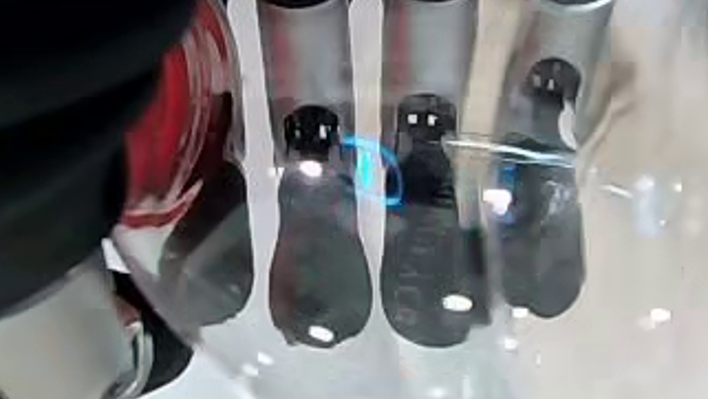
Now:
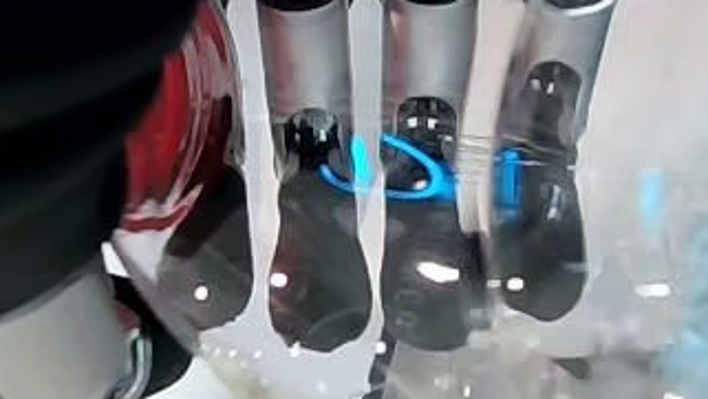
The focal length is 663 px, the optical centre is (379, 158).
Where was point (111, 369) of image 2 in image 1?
on the gripper
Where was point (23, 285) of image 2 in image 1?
on the gripper
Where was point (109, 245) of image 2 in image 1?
on the gripper
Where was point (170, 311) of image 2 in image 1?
on the gripper
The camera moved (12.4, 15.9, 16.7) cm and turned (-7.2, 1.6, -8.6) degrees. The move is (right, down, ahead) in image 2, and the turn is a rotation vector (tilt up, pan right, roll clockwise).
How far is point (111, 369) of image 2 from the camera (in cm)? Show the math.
Same point in image 1: it moves with the camera, so can't triangulate
Estimated depth ≈ 10.7 cm
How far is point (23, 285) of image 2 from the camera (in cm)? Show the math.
Same point in image 1: it moves with the camera, so can't triangulate
Estimated depth ≈ 8.7 cm
